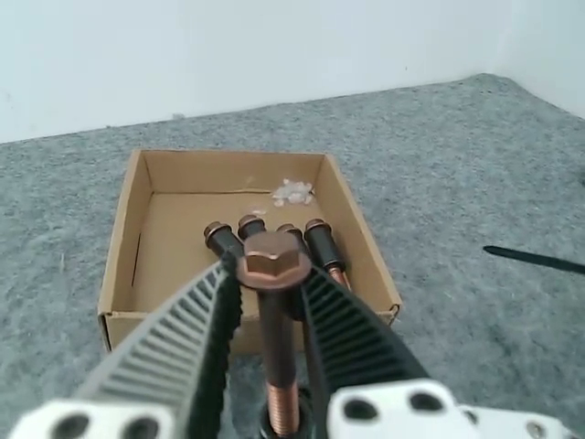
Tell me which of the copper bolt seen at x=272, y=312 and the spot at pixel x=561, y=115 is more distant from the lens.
spot at pixel x=561, y=115

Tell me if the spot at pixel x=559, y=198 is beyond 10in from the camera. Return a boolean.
true

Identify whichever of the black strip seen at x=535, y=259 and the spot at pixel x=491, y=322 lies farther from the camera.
black strip seen at x=535, y=259

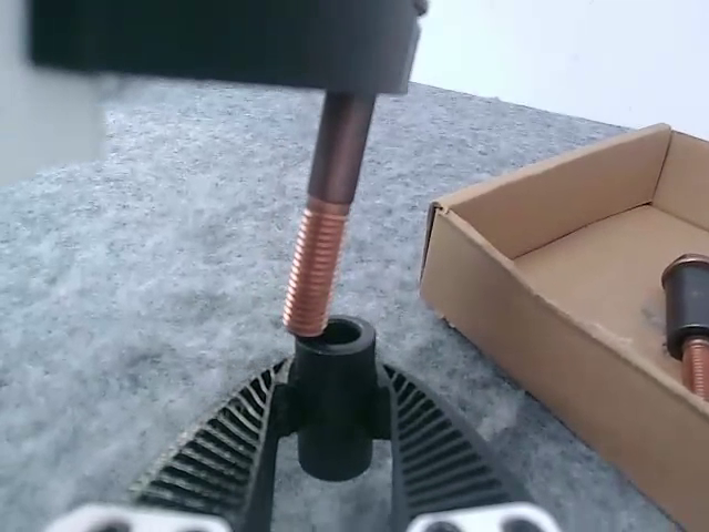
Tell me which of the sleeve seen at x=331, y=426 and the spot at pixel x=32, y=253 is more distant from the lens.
spot at pixel x=32, y=253

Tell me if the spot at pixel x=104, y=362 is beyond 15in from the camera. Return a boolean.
false

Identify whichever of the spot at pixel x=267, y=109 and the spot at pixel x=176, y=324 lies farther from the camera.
spot at pixel x=267, y=109

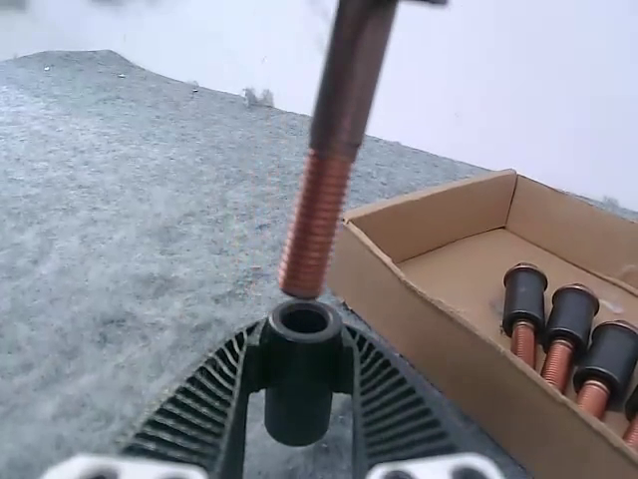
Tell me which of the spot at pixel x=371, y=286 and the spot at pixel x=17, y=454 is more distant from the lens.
spot at pixel x=371, y=286

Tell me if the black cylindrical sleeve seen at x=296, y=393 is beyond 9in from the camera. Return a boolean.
false

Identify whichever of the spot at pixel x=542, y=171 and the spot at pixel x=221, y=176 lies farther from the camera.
spot at pixel x=542, y=171

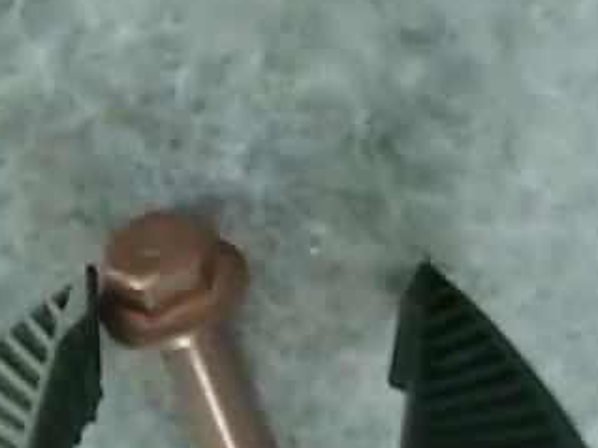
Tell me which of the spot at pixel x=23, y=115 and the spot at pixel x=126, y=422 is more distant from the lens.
spot at pixel x=126, y=422

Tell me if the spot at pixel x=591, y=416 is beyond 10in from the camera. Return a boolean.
false

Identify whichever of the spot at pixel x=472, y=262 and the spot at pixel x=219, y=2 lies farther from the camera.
spot at pixel x=472, y=262

